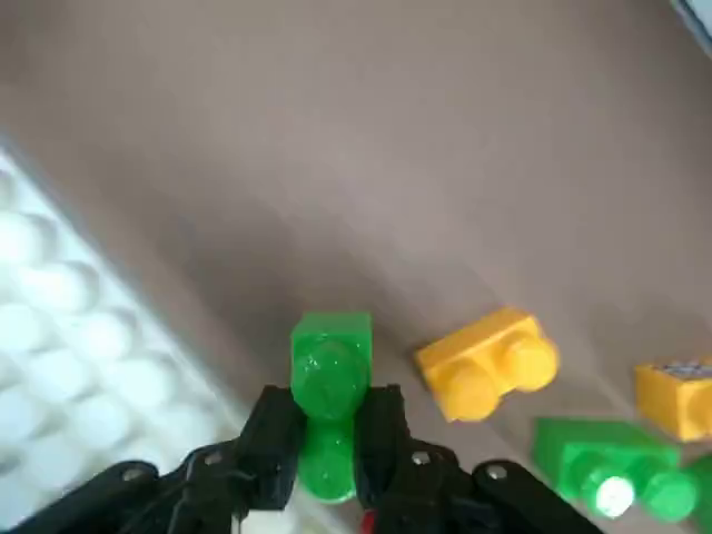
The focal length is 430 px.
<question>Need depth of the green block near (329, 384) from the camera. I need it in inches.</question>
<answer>5.1 in</answer>
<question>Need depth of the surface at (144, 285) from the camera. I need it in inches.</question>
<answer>9.7 in</answer>
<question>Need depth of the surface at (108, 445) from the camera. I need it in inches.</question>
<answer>8.5 in</answer>
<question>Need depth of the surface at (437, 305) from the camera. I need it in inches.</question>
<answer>10.0 in</answer>
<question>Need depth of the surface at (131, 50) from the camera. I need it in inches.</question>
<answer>9.4 in</answer>
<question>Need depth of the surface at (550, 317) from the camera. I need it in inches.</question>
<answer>10.1 in</answer>
